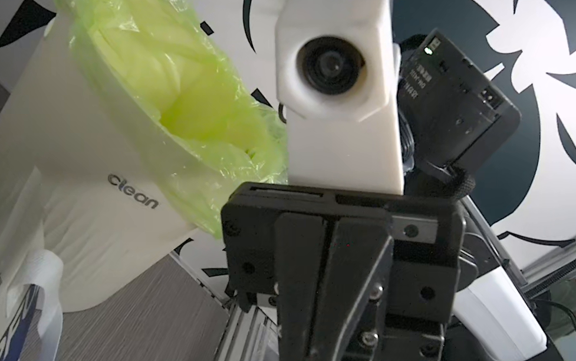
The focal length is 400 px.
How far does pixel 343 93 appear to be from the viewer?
0.13 meters

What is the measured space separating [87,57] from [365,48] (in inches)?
10.70

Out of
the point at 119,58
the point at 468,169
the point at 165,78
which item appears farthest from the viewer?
the point at 165,78

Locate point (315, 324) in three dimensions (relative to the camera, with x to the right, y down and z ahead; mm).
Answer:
(8, 40, 113)

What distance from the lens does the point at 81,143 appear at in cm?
34.8

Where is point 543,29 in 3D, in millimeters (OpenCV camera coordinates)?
(357, -192, 578)

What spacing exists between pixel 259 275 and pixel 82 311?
442 mm

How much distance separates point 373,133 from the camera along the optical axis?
0.14 meters

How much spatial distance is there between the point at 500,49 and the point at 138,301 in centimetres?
63.3

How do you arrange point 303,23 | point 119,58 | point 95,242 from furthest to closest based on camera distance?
point 119,58
point 95,242
point 303,23

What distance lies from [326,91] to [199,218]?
275mm

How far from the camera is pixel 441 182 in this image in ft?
0.76

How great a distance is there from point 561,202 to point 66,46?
718 mm

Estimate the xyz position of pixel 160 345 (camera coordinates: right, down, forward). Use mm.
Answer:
(-189, 231, 565)

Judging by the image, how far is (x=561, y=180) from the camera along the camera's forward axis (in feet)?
2.10

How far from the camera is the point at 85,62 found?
317 millimetres

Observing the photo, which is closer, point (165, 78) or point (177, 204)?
point (177, 204)

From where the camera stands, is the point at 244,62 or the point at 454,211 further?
the point at 244,62

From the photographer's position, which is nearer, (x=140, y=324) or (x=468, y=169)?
(x=468, y=169)

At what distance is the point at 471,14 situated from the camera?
0.58 m

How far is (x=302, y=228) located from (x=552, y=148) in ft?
2.09

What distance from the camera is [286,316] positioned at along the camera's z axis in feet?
0.38

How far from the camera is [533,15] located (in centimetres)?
57.4
